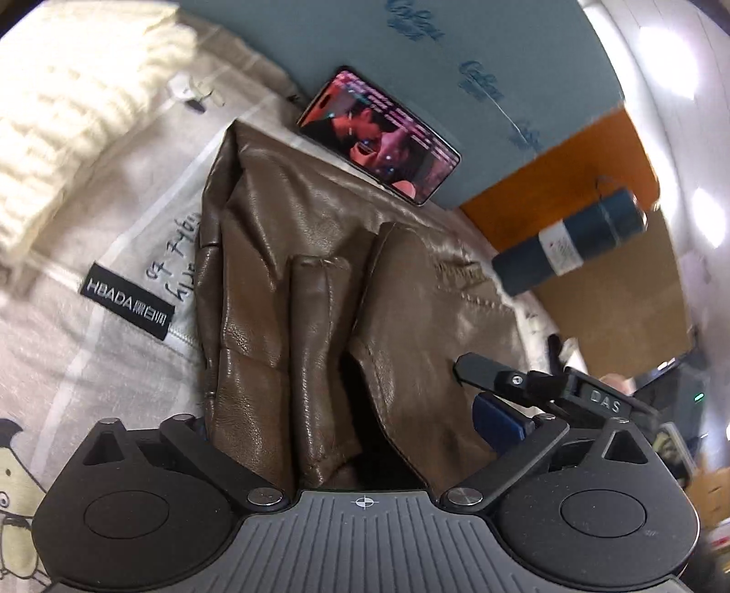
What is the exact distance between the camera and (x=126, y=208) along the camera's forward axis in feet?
0.416

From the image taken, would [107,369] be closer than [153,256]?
Yes

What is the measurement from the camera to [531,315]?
1.422 ft

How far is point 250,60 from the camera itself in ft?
0.687

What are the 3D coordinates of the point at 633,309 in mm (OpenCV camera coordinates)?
(509, -5, 502)

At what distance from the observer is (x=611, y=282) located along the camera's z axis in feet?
1.584

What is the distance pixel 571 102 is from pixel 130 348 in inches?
16.40

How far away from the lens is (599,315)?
538 millimetres

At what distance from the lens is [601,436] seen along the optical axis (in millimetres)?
74

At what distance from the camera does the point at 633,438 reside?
0.068 metres

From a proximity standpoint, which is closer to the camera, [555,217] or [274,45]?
[274,45]

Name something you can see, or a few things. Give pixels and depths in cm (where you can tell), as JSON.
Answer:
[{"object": "dark blue bottle", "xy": [570, 241], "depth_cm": 36.9}, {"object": "phone", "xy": [378, 137], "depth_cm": 28.5}, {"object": "black HBADA label", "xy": [127, 300], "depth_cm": 11.6}, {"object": "brown leather jacket", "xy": [320, 274]}, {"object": "cream knitted sweater", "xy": [68, 114]}, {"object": "pale printed sheet", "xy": [45, 365]}]

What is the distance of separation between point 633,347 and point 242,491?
0.777 metres

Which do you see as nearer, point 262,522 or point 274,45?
point 262,522

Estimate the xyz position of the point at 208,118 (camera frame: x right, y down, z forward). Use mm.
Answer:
(-104, -128, 183)

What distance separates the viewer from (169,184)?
148 millimetres

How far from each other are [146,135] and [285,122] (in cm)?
13.6

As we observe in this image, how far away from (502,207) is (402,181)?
19.4 centimetres
